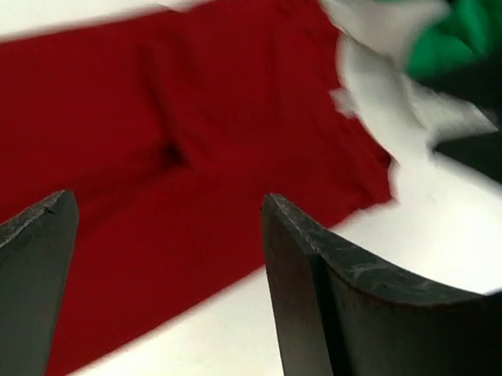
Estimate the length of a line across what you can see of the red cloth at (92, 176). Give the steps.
True size ≈ 23.7 cm
Endpoints: (60, 32), (130, 340)
Size in pixels = √((130 - 60)² + (340 - 32)²) = 316 px
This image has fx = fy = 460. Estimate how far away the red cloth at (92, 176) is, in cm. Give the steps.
Distance from the camera = focal length · true size / size in pixels = 460 · 23.7 / 316 = 34.5 cm
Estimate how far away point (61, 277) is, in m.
0.135
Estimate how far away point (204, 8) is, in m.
0.425
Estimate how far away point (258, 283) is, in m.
0.407
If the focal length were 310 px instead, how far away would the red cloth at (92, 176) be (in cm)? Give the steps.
Distance from the camera = focal length · true size / size in pixels = 310 · 23.7 / 316 = 23.2 cm
